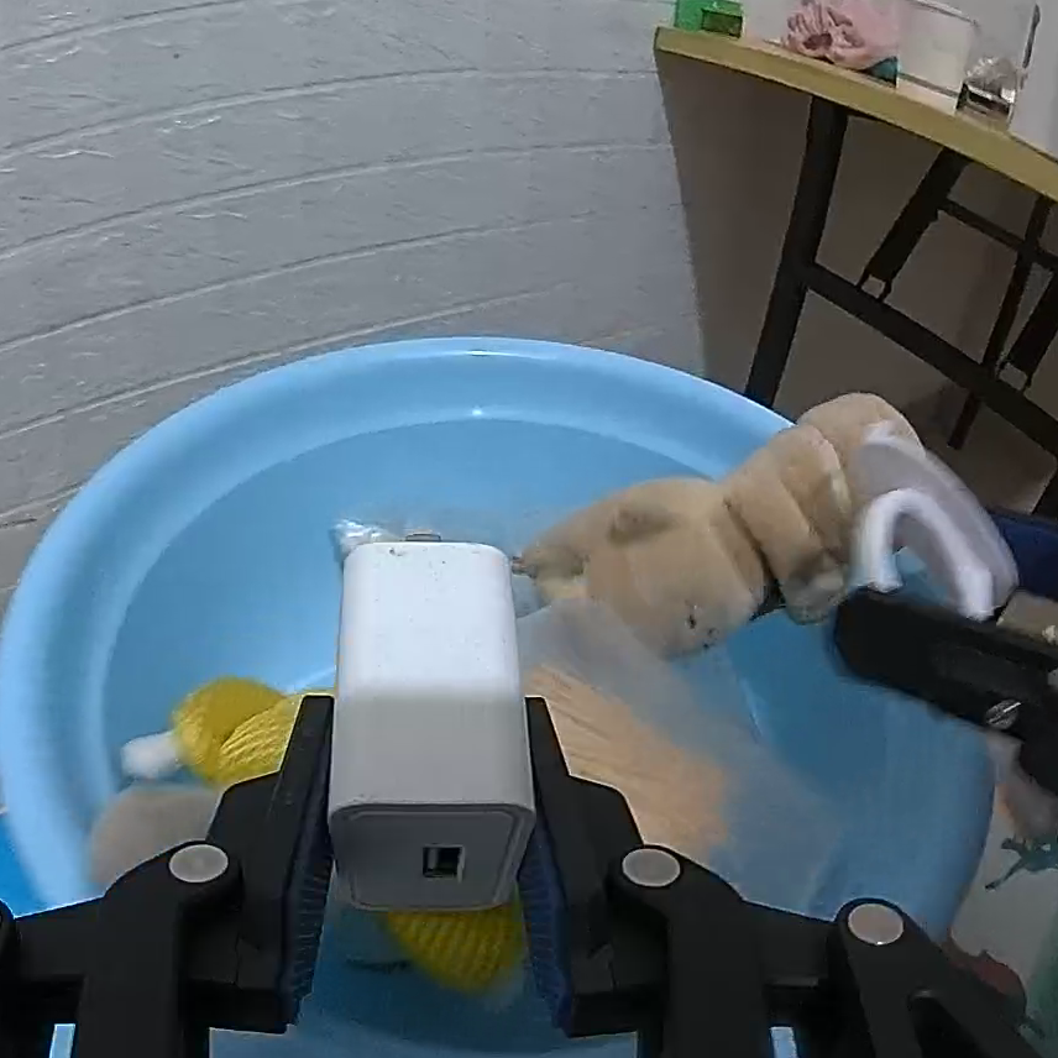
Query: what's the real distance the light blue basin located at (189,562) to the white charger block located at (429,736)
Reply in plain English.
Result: roughly 158 mm
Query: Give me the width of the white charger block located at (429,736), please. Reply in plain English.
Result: I'd say 24 mm.
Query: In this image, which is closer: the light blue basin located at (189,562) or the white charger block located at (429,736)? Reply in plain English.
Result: The white charger block is nearer.
